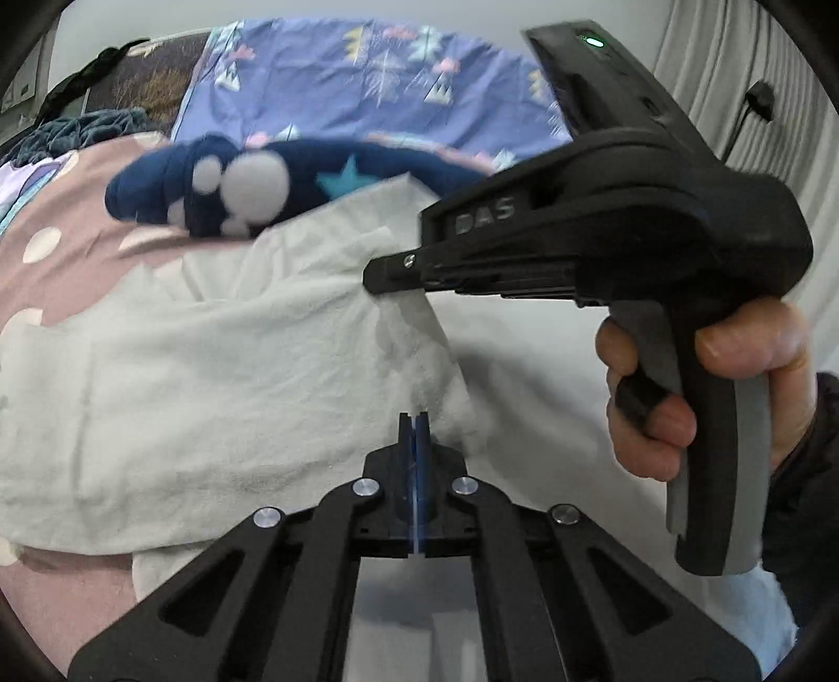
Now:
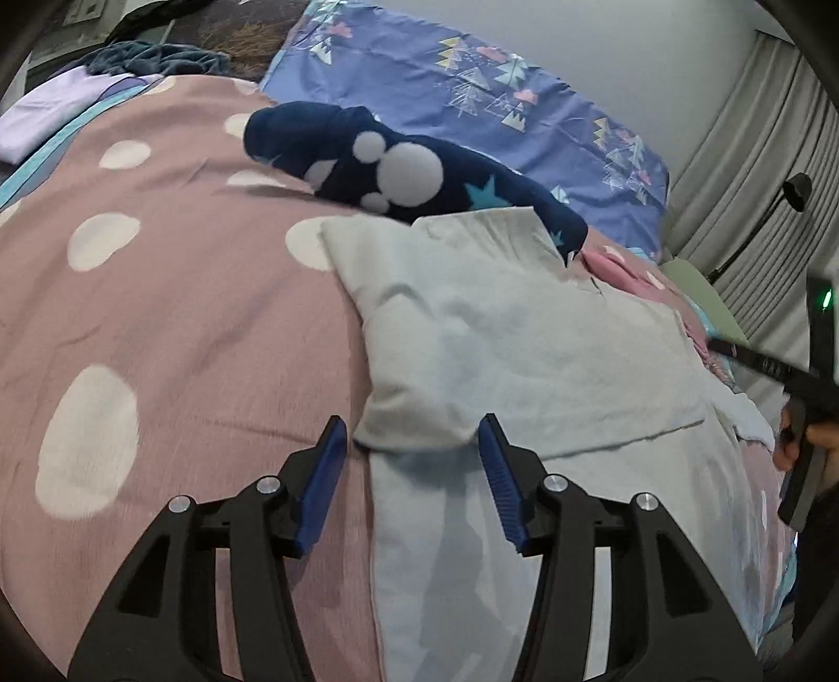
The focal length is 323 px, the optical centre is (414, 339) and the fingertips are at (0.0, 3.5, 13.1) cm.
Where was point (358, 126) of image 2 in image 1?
[195, 159]
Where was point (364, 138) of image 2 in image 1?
[199, 169]
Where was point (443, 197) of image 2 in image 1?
[294, 200]
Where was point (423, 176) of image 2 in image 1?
[266, 186]
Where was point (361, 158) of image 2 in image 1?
[202, 189]
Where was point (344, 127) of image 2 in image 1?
[183, 164]
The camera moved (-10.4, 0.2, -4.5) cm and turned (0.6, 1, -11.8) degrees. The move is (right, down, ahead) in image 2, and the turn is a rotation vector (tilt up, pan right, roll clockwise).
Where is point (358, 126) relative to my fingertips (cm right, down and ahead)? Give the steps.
Match in image 1: (195, 159)
Lens distortion: too large to triangulate
Depth by eye ≈ 23.7 cm
Right of the camera ≈ -5.0 cm
Down from the camera ≈ -18.9 cm
Offset = (right, down, depth) − fingertips = (-5.0, -18.9, 23.7) − (0.0, 3.5, 13.1) = (-5.0, -22.4, 10.6) cm
Between the fingers? no
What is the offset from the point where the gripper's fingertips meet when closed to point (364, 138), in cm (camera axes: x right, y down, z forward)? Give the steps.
Match in image 1: (199, 169)
Lens distortion: too large to triangulate
Depth by eye ≈ 24.0 cm
Right of the camera ≈ -4.4 cm
Down from the camera ≈ -17.6 cm
Offset = (right, down, depth) − fingertips = (-4.4, -17.6, 24.0) − (0.0, 3.5, 13.1) = (-4.4, -21.1, 10.9) cm
Between the fingers? no
